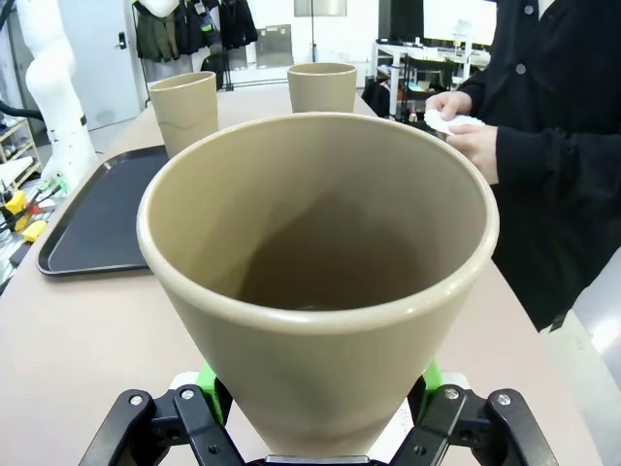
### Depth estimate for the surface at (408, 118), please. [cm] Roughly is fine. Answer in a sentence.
Along the camera's viewing axis, the surface at (408, 118) is 273 cm out.

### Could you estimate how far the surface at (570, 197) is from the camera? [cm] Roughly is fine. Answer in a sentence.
The distance from the camera to the surface at (570, 197) is 36 cm.

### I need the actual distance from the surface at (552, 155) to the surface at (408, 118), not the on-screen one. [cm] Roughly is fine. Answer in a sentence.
The vector from the surface at (552, 155) to the surface at (408, 118) has a length of 261 cm.

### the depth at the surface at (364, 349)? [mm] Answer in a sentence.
The distance between the lens and the surface at (364, 349) is 61 mm.

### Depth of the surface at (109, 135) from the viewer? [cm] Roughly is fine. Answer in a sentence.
In camera coordinates, the surface at (109, 135) has a depth of 328 cm.

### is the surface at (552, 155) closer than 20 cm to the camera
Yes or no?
no

